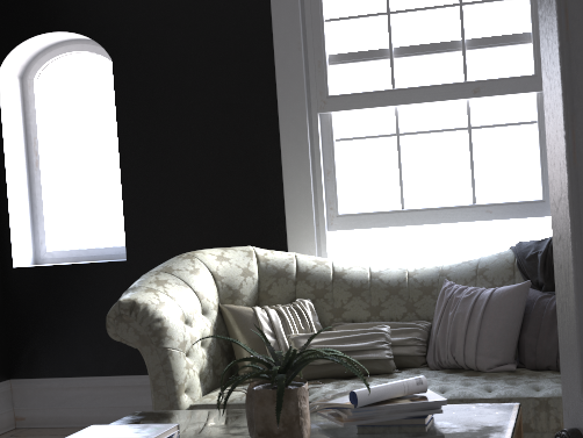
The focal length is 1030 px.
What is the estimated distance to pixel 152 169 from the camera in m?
6.66

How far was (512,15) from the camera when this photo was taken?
235 inches

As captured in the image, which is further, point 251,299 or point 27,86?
point 27,86

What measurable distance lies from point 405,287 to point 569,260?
15.3 ft

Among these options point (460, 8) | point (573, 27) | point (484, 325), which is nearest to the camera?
point (573, 27)

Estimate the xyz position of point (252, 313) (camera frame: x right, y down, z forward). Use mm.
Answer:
(-205, 496, 5411)

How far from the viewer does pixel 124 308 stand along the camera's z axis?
491 centimetres

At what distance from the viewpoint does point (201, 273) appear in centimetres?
545

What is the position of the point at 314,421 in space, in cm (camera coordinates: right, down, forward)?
(8, 69, 348)

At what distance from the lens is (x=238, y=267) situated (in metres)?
5.62

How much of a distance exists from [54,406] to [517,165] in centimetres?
340

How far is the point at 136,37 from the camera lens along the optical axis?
6681 mm

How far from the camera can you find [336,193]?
629cm

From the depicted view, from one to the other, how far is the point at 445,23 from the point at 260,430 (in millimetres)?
3674

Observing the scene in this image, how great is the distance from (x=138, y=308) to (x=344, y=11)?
7.80 feet

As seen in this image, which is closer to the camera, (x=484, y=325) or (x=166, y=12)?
(x=484, y=325)

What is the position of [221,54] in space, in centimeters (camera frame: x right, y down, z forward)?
(-44, -104, 653)

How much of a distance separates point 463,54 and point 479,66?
0.38 ft

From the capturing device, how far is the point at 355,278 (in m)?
5.67

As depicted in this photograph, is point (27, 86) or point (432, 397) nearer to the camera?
point (432, 397)

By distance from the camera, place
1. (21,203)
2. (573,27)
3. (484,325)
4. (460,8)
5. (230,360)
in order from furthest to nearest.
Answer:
(21,203) > (460,8) > (230,360) > (484,325) > (573,27)

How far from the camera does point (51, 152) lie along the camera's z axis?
7.23 meters

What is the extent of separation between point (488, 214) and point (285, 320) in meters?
1.46
